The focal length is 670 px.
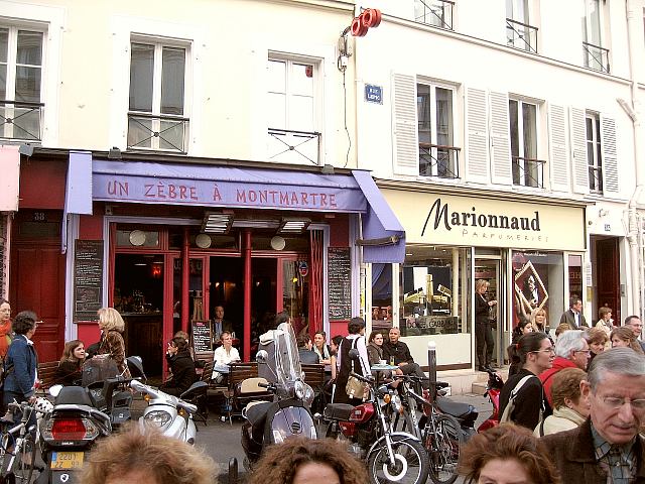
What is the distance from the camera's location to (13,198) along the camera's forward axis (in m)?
9.18

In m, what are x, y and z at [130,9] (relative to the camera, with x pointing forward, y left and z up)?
(10.52, 3.03, 3.67)

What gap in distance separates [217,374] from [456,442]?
4047 mm

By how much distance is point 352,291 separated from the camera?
11.7 meters

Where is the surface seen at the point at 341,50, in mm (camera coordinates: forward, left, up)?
(11836, -331, 3389)

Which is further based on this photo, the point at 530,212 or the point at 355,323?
the point at 530,212

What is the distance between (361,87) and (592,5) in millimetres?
7473

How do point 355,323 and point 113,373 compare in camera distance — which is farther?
point 355,323

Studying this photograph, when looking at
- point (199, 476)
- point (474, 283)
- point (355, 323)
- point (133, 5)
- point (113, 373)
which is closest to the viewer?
point (199, 476)

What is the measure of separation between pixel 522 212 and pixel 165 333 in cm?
749

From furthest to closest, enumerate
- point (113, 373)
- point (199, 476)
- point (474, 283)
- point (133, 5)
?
point (474, 283)
point (133, 5)
point (113, 373)
point (199, 476)

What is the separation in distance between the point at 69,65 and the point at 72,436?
679 cm

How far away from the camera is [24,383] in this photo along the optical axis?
662cm

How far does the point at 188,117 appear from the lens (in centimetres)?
1081

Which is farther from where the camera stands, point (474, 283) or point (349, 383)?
point (474, 283)

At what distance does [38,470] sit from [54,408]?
1.81 meters

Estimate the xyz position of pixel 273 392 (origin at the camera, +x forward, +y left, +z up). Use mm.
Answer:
(6004, 440, -1356)

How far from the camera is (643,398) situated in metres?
2.55

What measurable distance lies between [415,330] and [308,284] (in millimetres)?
2279

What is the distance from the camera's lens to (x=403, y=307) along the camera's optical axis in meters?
12.3

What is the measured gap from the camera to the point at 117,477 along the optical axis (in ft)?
5.52

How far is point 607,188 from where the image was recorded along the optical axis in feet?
50.1

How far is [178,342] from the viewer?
9.09 metres
